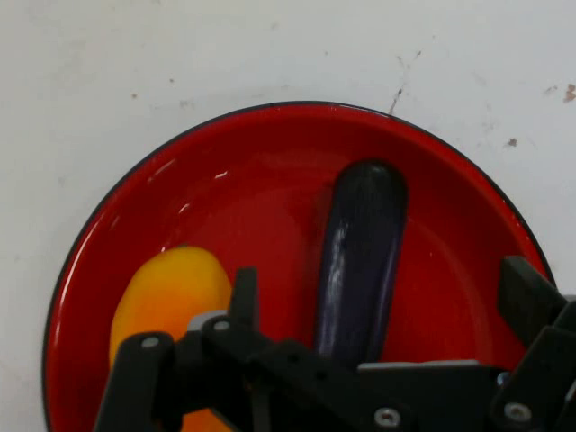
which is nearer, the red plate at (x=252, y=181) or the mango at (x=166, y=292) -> The mango.
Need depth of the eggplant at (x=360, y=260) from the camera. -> It's about 9.9 inches away.
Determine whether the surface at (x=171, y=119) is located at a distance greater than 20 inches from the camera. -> No
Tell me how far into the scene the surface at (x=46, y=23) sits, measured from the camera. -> About 14.3 inches from the camera.
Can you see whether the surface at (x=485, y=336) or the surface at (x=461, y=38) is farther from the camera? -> Farther: the surface at (x=461, y=38)
